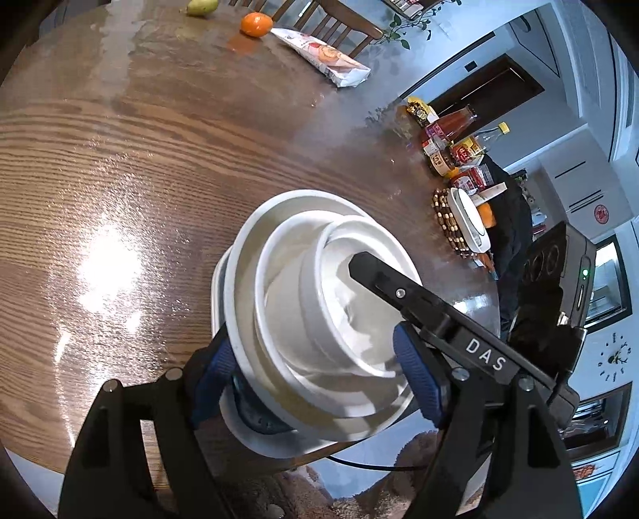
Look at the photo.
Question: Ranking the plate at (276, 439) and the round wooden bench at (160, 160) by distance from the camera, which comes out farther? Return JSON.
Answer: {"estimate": "round wooden bench"}

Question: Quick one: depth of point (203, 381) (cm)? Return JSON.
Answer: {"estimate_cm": 7.0}

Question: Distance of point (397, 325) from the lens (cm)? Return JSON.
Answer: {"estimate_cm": 10.5}

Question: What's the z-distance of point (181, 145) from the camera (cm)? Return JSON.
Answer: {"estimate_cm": 16.8}

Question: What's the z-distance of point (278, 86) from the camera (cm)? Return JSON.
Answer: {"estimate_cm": 28.0}

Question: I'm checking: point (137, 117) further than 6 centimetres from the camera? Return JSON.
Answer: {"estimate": true}

